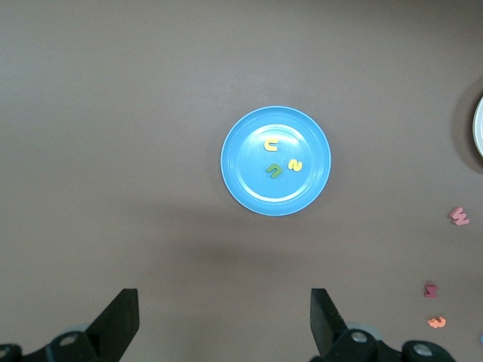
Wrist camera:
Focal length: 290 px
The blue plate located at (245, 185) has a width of 19.9 cm.
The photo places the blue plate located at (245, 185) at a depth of 54.6 cm.
